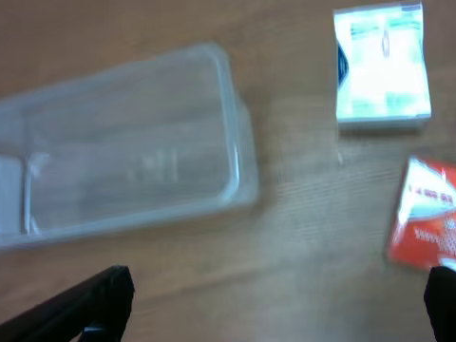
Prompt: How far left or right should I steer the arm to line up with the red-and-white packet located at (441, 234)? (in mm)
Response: 135 to the right

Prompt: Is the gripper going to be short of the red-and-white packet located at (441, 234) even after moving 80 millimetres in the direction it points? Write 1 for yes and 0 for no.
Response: 1

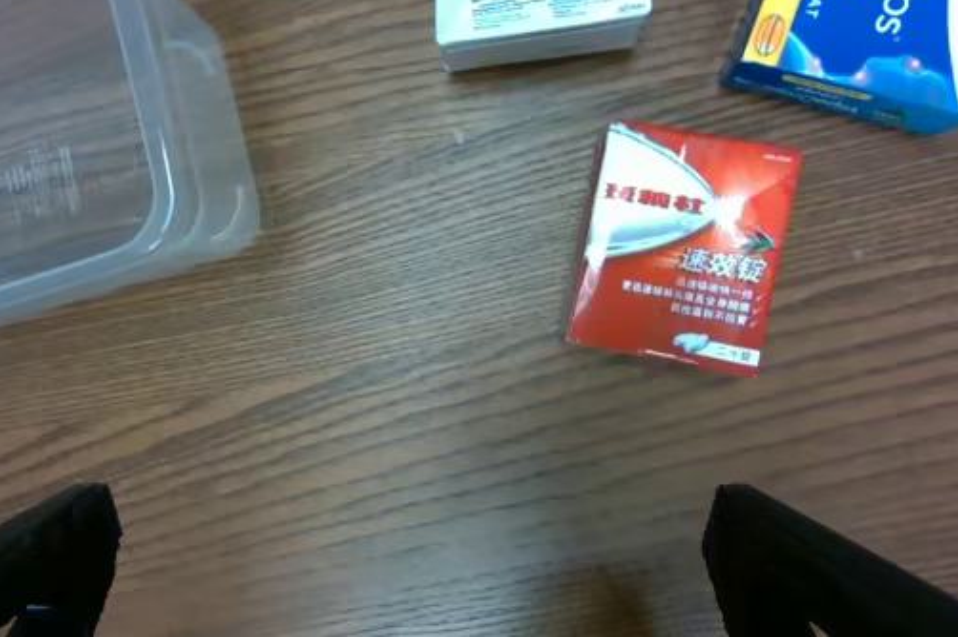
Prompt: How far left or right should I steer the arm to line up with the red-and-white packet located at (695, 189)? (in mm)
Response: 109 to the right

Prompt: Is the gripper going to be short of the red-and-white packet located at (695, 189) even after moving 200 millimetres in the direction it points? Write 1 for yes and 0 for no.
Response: 0

